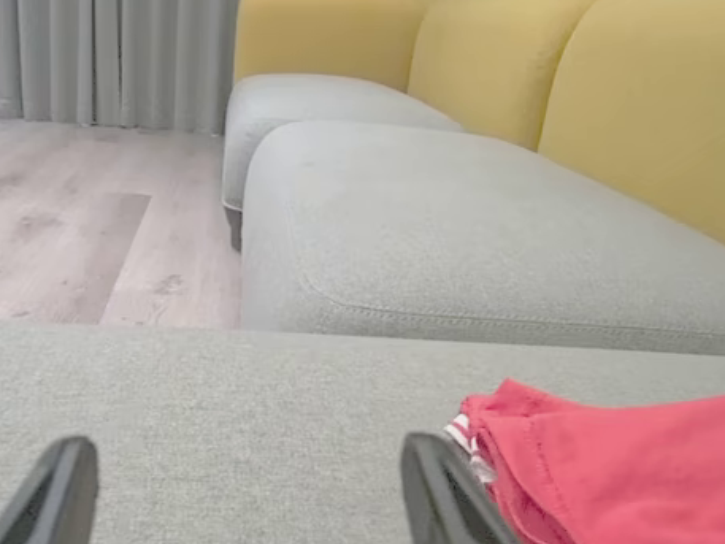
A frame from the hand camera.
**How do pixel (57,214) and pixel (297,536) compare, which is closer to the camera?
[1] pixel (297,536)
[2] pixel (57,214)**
[1]

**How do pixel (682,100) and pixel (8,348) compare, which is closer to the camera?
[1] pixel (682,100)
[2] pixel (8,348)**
[2]

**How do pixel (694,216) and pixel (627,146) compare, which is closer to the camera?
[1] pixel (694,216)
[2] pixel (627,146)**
[1]

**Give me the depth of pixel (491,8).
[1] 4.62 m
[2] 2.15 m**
[2]

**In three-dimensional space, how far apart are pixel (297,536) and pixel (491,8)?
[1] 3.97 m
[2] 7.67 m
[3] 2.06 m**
[3]

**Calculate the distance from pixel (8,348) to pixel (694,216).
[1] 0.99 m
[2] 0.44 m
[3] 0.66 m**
[1]

